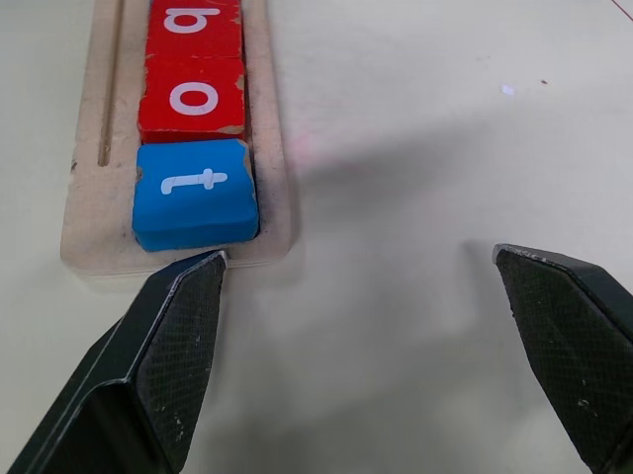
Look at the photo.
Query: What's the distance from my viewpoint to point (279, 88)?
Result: 13.5 cm
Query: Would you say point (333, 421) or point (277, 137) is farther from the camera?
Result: point (277, 137)
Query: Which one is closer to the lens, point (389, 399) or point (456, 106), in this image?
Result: point (389, 399)
